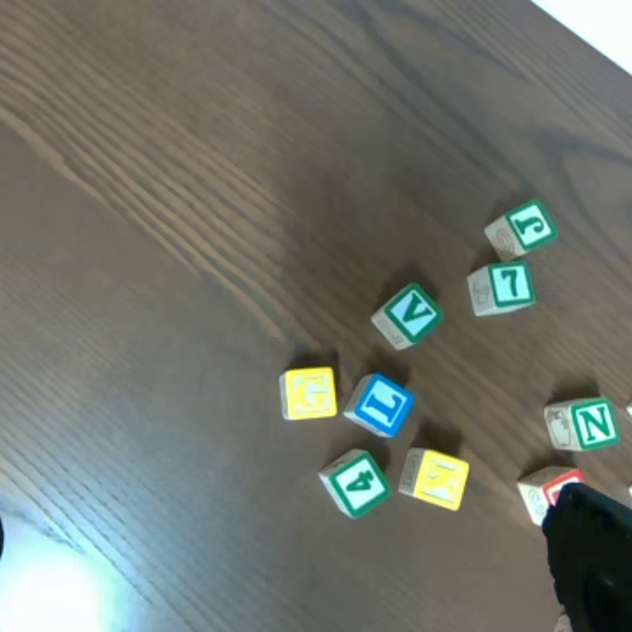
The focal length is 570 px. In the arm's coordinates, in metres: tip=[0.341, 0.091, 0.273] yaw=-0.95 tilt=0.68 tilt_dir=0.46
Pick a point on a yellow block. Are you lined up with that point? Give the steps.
Yellow block: pixel (306, 383)
Where the gripper would land if it went straight down: (211, 458)
Error right in the image ≈ 0.056 m
Error up in the image ≈ 0.046 m
Image right, in the arm's axes = (cos(yaw), sin(yaw)) = (cos(-0.95), sin(-0.95)) = (0.582, -0.813)
Image up, in the arm's axes = (-sin(yaw), cos(yaw)) = (0.813, 0.582)
Move = error right * image right + error up * image up = 0.056 * (0.582, -0.813) + 0.046 * (0.813, 0.582) = (0.070, -0.019) m
New position = tip + move = (0.341, 0.091) + (0.070, -0.019) = (0.411, 0.072) m
Distance to move = sqrt(0.070^2 + (-0.019)^2) = 0.073 m
Lined up (within 0.02 m)? 0.073 >= 0.02, so no
